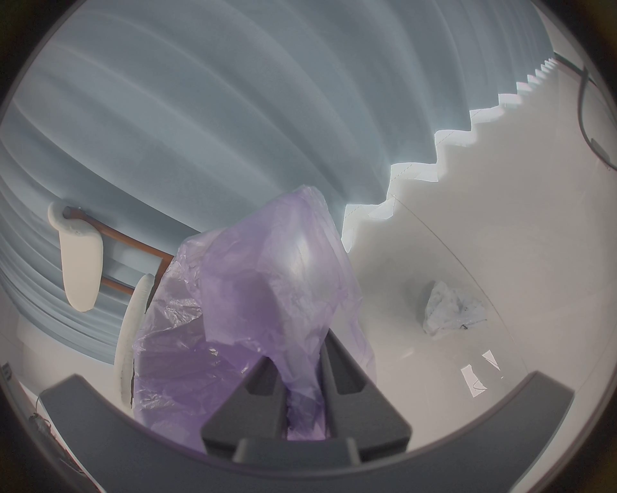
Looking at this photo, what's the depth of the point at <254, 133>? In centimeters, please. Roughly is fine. 28
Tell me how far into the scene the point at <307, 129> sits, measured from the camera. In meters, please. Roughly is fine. 0.30
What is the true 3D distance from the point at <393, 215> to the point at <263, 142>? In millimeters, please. 384
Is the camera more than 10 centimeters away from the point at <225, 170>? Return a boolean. true
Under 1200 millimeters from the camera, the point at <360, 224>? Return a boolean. true
